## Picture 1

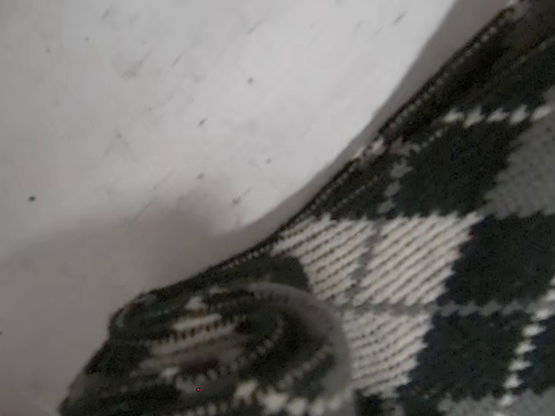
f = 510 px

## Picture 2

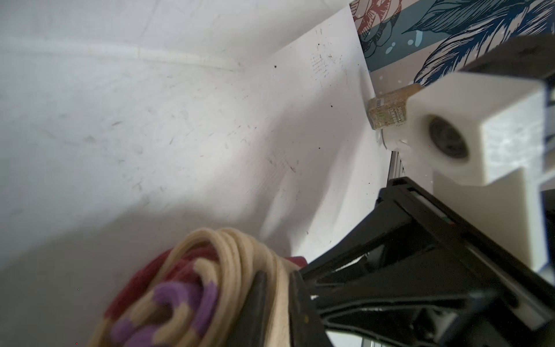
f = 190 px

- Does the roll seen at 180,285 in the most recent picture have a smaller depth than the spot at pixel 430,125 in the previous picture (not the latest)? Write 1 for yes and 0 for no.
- 1
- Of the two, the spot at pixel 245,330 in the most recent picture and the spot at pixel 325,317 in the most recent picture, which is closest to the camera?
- The spot at pixel 245,330 in the most recent picture
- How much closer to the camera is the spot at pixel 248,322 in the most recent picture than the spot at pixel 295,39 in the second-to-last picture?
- 3.0 centimeters
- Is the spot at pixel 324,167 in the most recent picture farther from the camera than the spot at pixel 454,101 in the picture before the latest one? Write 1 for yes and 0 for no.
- 1
